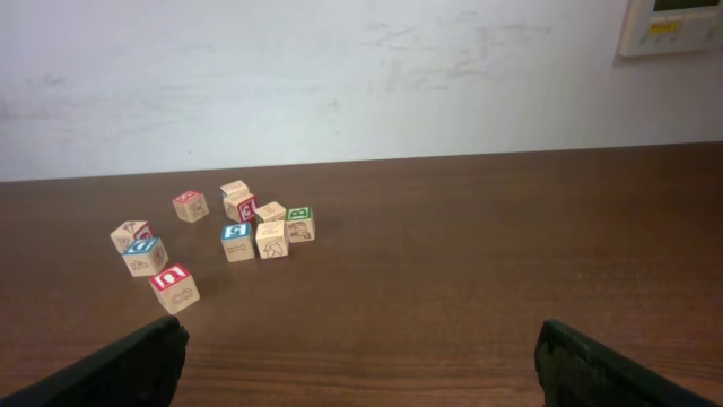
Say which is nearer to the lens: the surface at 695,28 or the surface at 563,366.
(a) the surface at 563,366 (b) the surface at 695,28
a
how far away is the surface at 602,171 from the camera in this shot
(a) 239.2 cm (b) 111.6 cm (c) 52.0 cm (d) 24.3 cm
c
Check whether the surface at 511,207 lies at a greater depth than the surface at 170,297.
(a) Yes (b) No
a
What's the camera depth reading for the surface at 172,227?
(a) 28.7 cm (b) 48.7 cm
b
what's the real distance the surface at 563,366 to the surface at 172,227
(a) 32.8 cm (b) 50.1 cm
b
